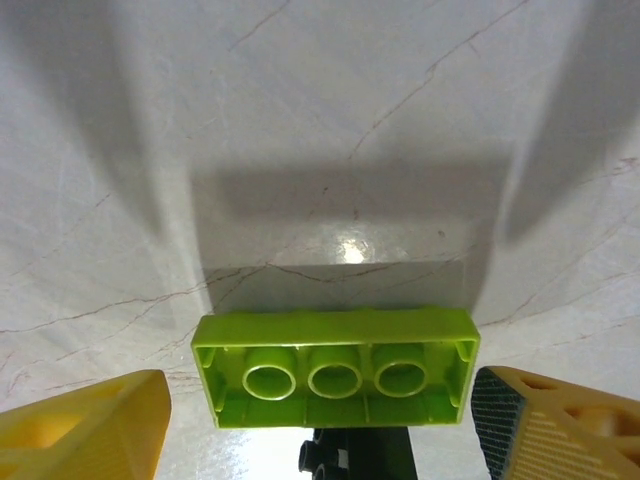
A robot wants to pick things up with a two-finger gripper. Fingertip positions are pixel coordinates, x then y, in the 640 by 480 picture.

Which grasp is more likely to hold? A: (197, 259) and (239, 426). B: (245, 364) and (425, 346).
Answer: A

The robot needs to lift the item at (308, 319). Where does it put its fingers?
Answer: [[185, 364], [487, 346]]

